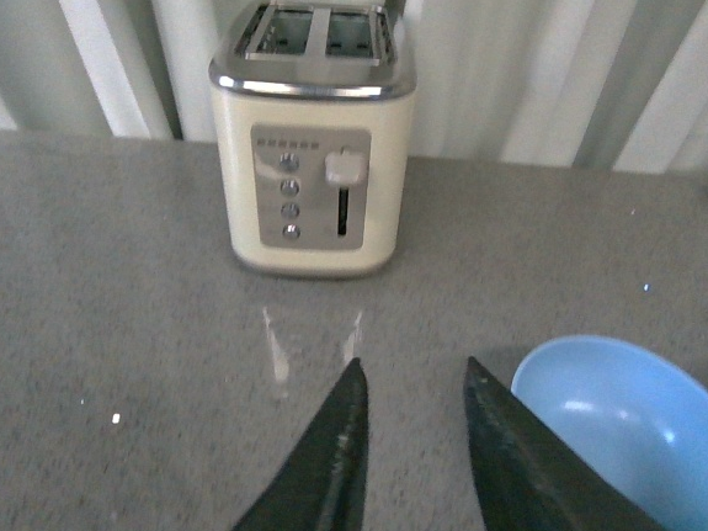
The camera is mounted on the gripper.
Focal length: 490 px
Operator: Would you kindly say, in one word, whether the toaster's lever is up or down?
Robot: Up
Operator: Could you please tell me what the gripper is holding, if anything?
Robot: Nothing
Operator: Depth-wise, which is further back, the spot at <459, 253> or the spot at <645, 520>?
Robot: spot at <459, 253>
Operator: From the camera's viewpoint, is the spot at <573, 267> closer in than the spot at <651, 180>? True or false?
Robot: True
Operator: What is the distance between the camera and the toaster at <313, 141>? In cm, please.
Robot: 37.7
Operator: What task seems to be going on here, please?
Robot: The exact task isn't clear, but it may involve the toaster or the blue dish on the table.
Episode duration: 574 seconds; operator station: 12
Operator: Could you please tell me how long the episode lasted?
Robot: The episode lasted 574 seconds.
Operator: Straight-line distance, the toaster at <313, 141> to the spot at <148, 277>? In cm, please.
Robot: 22.7
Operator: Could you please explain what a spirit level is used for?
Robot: A spirit level is used to check whether a surface is perfectly horizontal or vertical.
